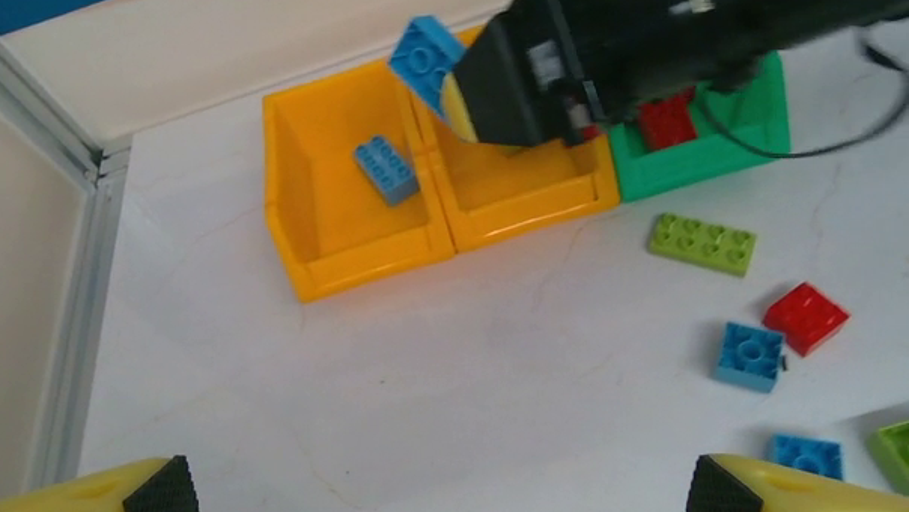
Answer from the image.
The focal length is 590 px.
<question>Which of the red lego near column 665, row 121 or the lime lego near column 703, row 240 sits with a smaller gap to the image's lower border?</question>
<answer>The lime lego.</answer>
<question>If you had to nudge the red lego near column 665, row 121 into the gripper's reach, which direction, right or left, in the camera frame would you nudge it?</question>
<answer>Left.</answer>
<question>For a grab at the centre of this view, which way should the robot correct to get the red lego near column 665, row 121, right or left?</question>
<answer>Right.</answer>
